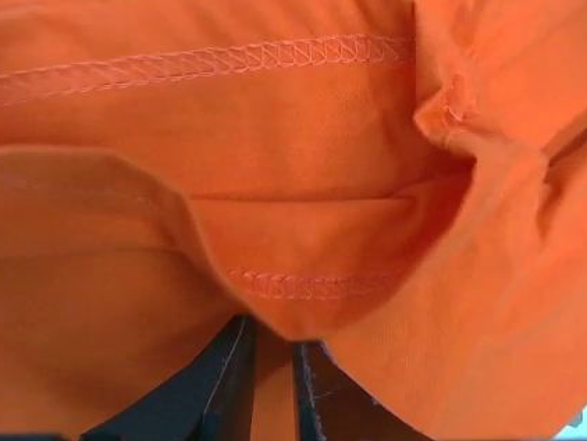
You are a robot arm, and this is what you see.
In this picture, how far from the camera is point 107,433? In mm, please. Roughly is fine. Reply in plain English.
The distance from the camera to point 107,433 is 73 millimetres.
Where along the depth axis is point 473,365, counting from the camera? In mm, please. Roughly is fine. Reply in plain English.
Measured from the camera, point 473,365 is 174 millimetres away.
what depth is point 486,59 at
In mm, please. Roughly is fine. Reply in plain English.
Point 486,59 sits 159 millimetres from the camera.
